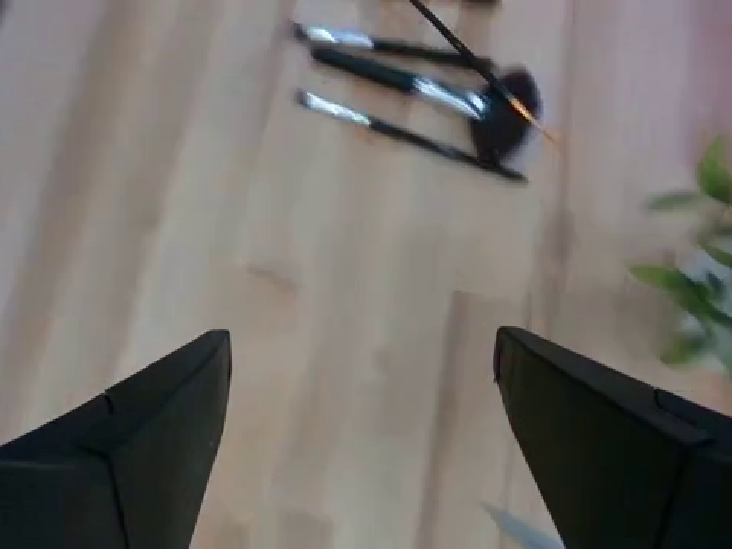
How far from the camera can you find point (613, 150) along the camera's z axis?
1.076 ft

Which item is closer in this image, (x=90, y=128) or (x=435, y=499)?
(x=435, y=499)

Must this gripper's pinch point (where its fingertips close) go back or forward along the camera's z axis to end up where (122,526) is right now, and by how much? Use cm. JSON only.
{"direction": "back", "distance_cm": 5.0}

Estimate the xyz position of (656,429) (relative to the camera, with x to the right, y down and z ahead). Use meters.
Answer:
(0.037, 0.020, 0.066)

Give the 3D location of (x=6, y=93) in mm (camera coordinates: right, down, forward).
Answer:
(-223, -112, 290)

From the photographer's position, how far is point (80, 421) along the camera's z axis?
0.06 meters

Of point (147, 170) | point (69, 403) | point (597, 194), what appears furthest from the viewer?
point (597, 194)

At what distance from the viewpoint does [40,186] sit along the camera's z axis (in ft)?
0.92

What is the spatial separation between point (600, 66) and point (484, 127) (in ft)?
0.32

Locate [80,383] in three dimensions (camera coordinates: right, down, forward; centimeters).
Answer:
(-15.7, 6.0, 26.1)

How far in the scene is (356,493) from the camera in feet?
0.87

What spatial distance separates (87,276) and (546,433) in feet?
0.87

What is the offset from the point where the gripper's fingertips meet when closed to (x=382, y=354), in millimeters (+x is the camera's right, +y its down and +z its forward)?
(6, 27, 174)

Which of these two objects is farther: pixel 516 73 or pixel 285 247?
pixel 516 73

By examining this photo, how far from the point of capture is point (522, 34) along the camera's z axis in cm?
33.9

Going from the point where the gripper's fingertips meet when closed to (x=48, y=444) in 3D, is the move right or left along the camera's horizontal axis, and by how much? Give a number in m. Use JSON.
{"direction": "left", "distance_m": 0.040}

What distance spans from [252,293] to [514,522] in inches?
7.46

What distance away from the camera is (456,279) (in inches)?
11.73

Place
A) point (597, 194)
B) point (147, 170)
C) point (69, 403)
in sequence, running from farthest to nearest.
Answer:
1. point (597, 194)
2. point (147, 170)
3. point (69, 403)

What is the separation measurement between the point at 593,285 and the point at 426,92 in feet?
0.51

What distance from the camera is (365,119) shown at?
31.1cm

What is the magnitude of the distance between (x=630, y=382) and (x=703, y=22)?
1.263 ft

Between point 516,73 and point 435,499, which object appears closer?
point 435,499

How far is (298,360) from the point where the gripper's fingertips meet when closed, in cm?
17.5

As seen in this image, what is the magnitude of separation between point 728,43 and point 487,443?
1.041ft

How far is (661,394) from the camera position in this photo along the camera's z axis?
0.253 ft

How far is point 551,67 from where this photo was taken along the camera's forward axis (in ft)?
1.10
